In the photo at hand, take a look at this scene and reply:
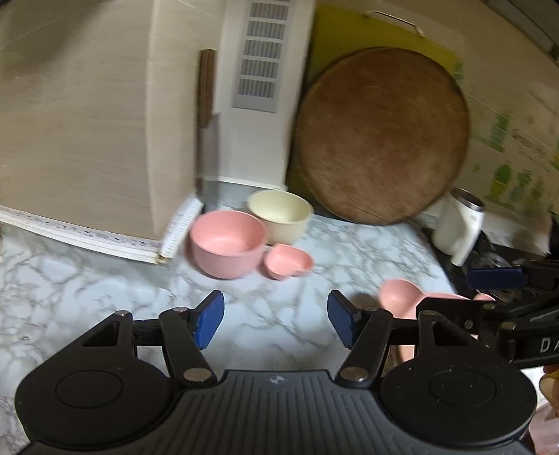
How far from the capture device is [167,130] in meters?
0.275

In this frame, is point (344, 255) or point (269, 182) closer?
point (344, 255)

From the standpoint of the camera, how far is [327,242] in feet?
1.625

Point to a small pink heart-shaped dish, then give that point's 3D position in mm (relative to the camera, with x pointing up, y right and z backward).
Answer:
[288,265], at (-61, 14, -422)

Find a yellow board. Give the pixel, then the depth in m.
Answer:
(351, 29), 0.421 m

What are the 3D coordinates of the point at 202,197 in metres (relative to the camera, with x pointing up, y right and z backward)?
(0.050, -0.126, -0.427)

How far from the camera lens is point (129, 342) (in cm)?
6.9

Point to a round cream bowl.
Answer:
[281,215]

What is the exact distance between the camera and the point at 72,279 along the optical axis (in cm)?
30.8

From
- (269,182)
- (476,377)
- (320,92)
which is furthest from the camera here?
(269,182)

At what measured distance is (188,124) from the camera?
1.100 feet

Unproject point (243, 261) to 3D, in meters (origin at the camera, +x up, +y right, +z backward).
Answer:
(-0.046, -0.048, -0.355)

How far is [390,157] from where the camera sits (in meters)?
0.474

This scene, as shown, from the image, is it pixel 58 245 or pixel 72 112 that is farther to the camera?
pixel 58 245

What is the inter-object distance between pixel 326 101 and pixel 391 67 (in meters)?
0.135

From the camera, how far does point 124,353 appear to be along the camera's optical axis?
0.200 ft

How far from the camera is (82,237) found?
308 mm

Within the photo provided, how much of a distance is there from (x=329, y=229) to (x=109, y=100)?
0.445 m

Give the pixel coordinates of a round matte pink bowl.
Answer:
(226, 249)

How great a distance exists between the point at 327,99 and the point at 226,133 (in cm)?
19.4

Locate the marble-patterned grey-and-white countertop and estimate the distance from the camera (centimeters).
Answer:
(101,280), 32.4 centimeters

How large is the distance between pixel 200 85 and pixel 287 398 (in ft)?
1.280
